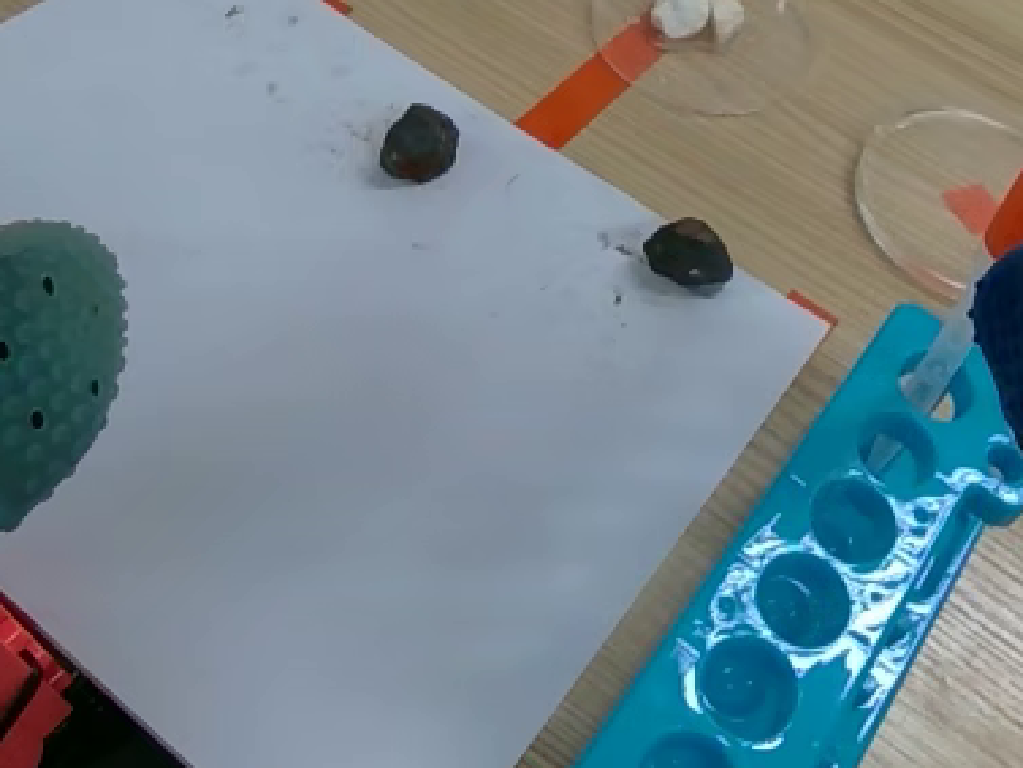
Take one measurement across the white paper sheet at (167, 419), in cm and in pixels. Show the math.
Physical span ≈ 20.7 cm
Endpoints: (27, 613), (422, 68)
Apparent span = sqrt((422 - 27)^2 + (613 - 68)^2) = 673 px
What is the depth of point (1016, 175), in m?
0.395
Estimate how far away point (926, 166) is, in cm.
38.9
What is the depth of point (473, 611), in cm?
26.8
